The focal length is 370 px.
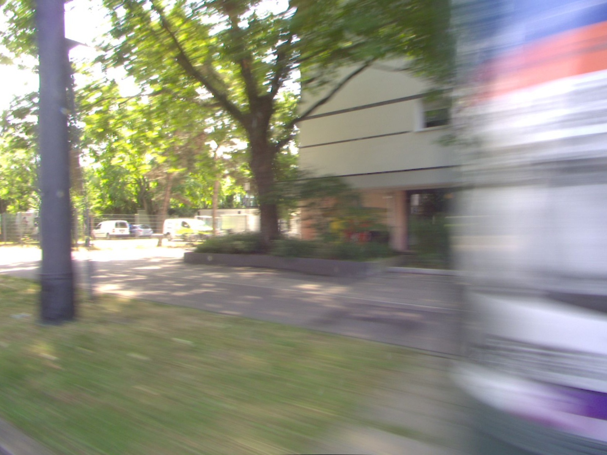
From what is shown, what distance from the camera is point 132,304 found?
652 centimetres

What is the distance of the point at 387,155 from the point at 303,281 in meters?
9.44

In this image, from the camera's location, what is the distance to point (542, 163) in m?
1.69

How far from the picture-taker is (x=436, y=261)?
29.5 feet

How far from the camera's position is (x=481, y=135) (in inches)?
81.5

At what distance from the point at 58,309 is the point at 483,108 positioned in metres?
6.08

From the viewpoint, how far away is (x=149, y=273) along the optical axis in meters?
9.93

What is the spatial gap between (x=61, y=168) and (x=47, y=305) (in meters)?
1.92

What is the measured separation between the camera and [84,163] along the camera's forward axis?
7063mm

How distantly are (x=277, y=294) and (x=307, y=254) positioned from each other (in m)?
3.10

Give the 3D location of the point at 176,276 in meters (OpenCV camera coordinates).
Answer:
(-3.14, 1.17, 9.44)

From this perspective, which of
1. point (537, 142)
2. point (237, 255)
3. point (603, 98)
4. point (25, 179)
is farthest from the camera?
point (25, 179)

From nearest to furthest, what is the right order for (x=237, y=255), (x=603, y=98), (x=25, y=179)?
(x=603, y=98), (x=237, y=255), (x=25, y=179)

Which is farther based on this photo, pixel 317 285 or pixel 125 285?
pixel 125 285

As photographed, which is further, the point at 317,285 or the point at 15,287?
the point at 15,287

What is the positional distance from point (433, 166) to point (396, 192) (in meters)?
1.78

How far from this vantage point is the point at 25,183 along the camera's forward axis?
97.6ft

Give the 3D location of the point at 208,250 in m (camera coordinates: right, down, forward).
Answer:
(-3.04, 0.73, 12.18)

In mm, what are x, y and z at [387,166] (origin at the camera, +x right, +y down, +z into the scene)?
(3613, -2495, 15768)

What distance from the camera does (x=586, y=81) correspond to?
155cm

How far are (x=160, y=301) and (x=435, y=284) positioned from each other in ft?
17.4

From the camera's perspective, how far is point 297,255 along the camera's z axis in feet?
32.8

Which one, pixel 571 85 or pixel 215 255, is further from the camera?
pixel 215 255
